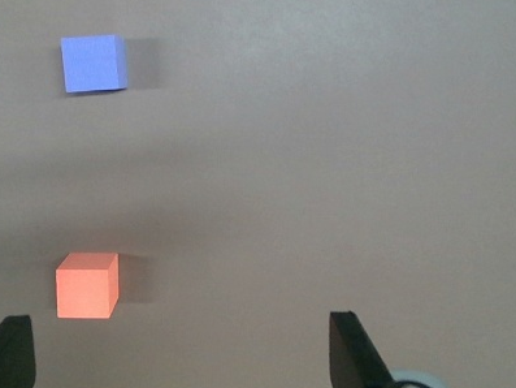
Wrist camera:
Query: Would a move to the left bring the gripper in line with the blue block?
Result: Yes
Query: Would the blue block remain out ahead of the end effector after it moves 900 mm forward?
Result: No
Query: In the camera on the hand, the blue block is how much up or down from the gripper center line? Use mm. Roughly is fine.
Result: 101 mm up
